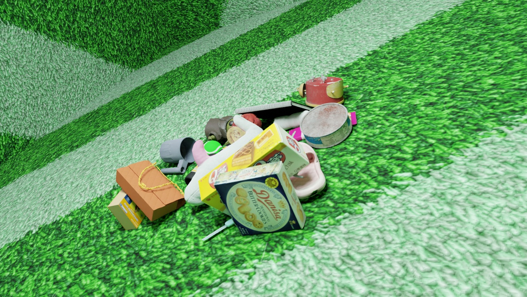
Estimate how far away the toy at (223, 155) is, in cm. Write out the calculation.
Opposite edges: (250, 121), (185, 200)
Physical size ≈ 26.5 cm
Size in the image = √((250 - 185)² + (200 - 121)²) = 102 px
Focal length ≈ 380 px
Depth = focal length × physical size / size in the image = 380 × 26.5 / 102 = 98.7 cm
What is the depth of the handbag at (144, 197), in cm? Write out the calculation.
Opposite edges: (128, 165), (170, 212)
Physical size ≈ 16.9 cm
Size in the image = √((170 - 128)² + (212 - 165)²) = 63 px
Depth = focal length × physical size / size in the image = 380 × 16.9 / 63 = 101.9 cm
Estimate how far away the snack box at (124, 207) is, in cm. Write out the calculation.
Opposite edges: (114, 198), (138, 226)
Physical size ≈ 10.3 cm
Size in the image = √((138 - 114)² + (226 - 198)²) = 37 px
Depth = focal length × physical size / size in the image = 380 × 10.3 / 37 = 105.8 cm
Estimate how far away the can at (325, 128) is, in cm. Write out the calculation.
Opposite edges: (300, 125), (352, 125)
Physical size ≈ 13.7 cm
Size in the image = 352 - 300 = 52 px
Depth = focal length × physical size / size in the image = 380 × 13.7 / 52 = 100.1 cm
